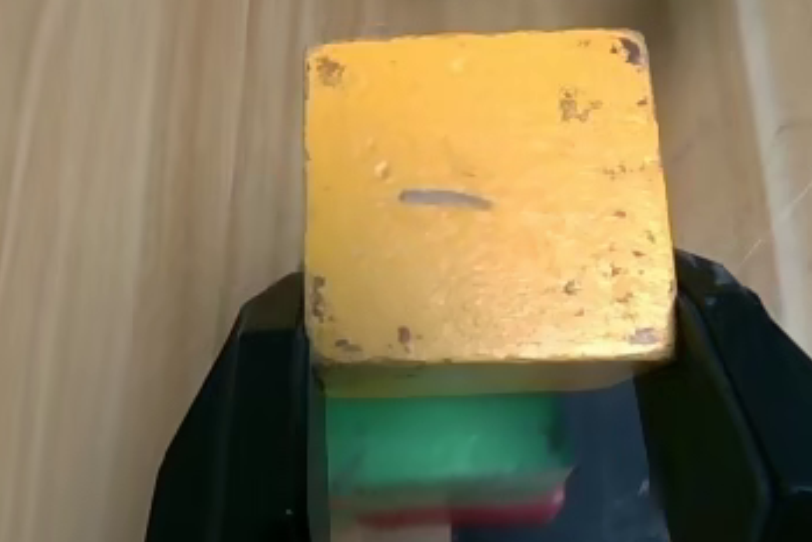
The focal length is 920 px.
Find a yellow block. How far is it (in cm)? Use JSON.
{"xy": [487, 238], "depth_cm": 11.1}
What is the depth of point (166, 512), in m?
0.087
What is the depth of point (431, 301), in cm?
10.9
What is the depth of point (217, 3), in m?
0.268
